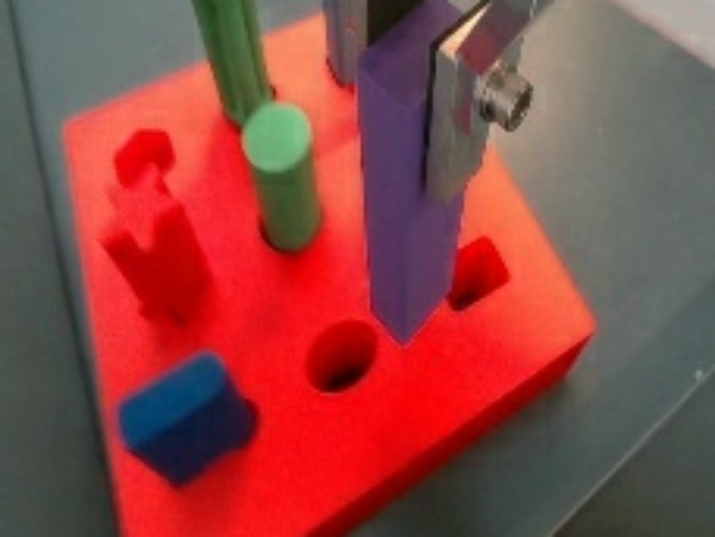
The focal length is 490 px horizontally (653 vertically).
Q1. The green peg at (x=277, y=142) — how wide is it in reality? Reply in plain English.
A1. The real width of the green peg at (x=277, y=142) is roughly 2.6 cm.

